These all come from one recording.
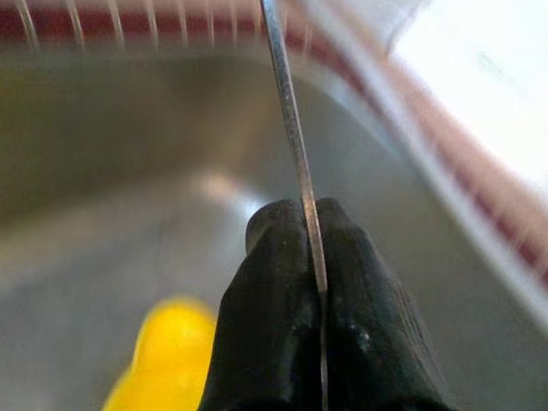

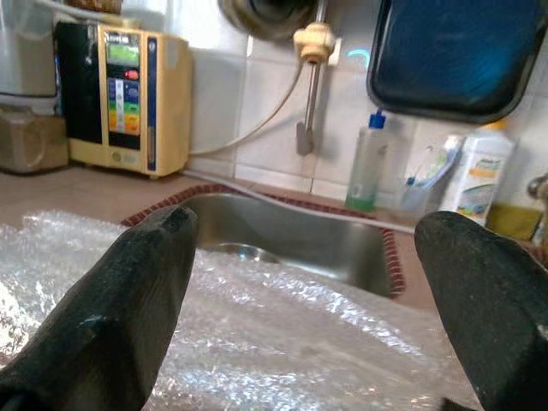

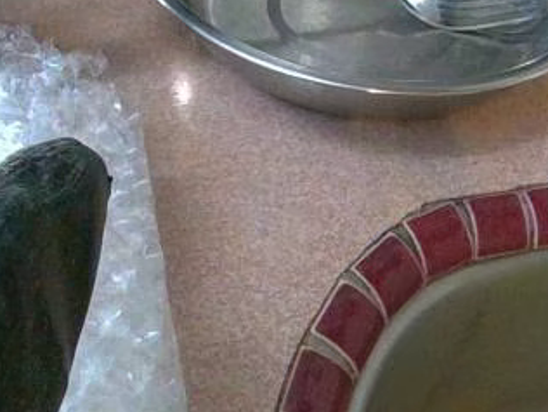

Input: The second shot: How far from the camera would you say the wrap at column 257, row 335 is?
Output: 0.289 m
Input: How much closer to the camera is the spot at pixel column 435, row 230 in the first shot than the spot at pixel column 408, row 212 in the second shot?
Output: 0.437 m
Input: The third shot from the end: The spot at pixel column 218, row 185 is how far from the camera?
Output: 0.304 m
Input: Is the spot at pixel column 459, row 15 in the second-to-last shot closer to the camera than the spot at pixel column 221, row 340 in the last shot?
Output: no
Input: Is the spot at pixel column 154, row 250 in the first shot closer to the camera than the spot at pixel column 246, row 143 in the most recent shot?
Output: no
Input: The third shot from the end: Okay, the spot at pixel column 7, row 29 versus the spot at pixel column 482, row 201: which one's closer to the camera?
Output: the spot at pixel column 7, row 29
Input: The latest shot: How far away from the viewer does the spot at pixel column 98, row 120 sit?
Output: 0.164 m
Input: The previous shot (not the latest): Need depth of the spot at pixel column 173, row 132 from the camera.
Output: 0.704 m
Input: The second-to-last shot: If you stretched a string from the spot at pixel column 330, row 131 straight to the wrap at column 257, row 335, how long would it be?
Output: 0.552 m
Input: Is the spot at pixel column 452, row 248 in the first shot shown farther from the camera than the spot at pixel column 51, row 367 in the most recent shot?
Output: yes
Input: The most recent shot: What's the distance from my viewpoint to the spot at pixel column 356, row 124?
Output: 0.223 m
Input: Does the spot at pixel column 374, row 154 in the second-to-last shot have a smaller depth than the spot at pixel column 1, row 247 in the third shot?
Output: no
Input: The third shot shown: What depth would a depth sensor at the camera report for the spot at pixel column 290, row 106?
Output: 0.227 m
